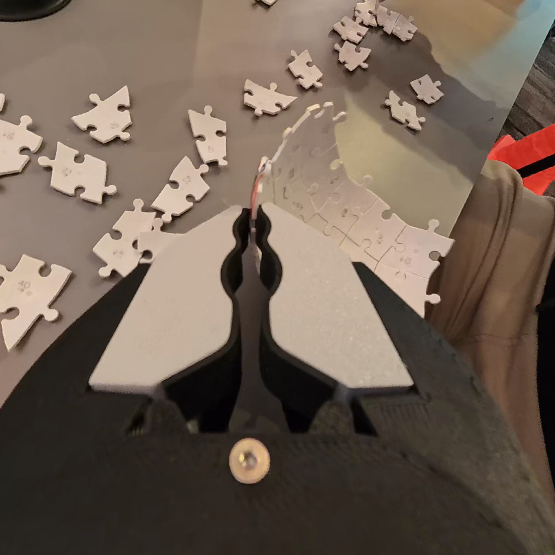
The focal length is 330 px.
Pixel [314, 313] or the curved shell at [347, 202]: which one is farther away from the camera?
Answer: the curved shell at [347, 202]
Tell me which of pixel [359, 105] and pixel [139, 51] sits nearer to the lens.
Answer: pixel [139, 51]
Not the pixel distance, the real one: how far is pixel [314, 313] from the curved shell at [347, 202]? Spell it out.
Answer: thirteen centimetres
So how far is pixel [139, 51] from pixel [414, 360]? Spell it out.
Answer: twenty-five centimetres
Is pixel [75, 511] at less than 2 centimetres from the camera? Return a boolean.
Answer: false
